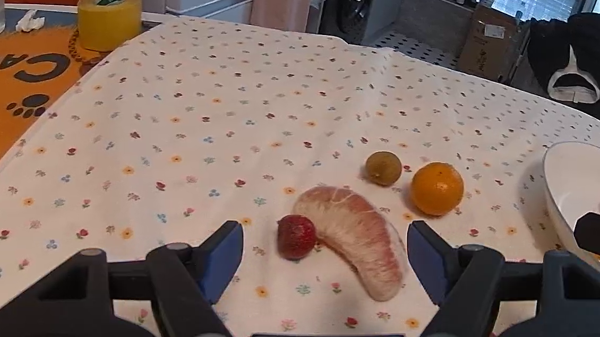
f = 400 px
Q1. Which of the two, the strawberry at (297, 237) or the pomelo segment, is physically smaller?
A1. strawberry

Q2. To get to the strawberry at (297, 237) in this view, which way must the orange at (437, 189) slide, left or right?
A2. left

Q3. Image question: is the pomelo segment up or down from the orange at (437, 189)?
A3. down

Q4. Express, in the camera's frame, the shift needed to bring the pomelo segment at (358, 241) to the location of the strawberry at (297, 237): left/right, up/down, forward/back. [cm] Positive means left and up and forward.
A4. (3.6, 0.6, -1.3)

